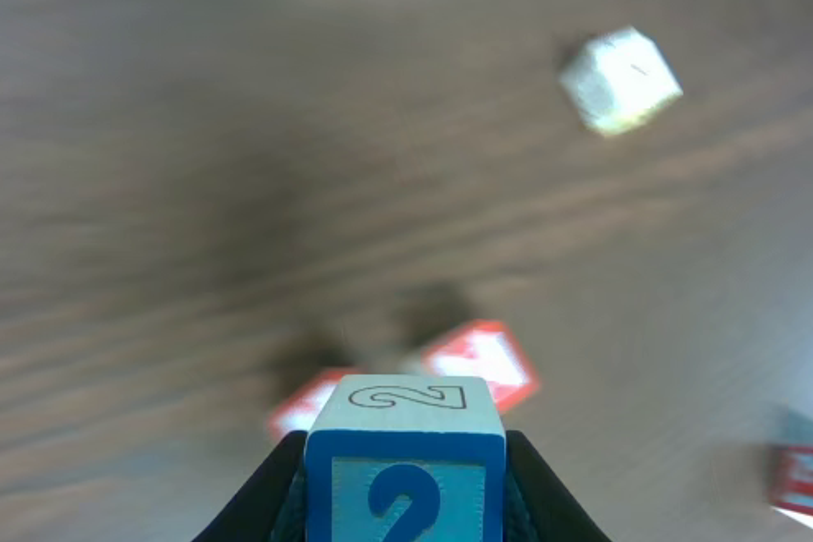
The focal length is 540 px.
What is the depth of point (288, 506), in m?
0.073
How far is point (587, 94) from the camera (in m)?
0.255
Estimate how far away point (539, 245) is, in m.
0.244
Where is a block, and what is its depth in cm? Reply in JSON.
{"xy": [406, 444], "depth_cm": 7.8}
